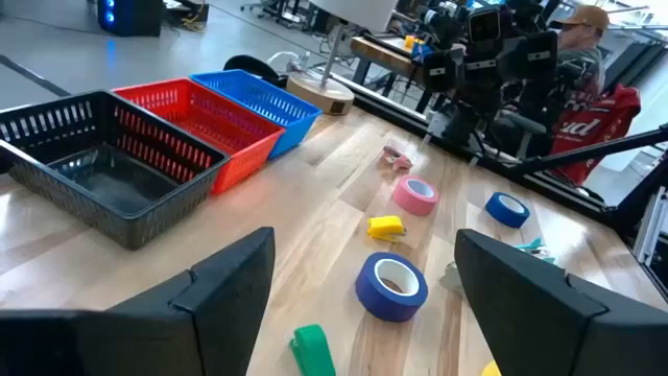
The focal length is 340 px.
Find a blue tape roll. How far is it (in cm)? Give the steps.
Location: (390, 304)
Endpoints: (364, 264), (416, 310)
Size in the image = √((416 − 364)² + (310 − 264)²) = 69 px
Real size ≈ 5.9 cm
Distance from the camera = focal length × real size ÷ size in the image = 340 × 5.9 ÷ 69 = 29.1 cm
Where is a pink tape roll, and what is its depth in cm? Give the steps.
Location: (415, 194)
Endpoints: (398, 185), (434, 207)
Size in the image = √((434 − 398)² + (207 − 185)²) = 42 px
Real size ≈ 5.8 cm
Distance from the camera = focal length × real size ÷ size in the image = 340 × 5.8 ÷ 42 = 47.0 cm
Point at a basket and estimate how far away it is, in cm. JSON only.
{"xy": [96, 155], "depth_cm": 33.9}
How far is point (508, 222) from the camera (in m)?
0.53
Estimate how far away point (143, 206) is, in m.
0.31
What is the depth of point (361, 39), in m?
1.76
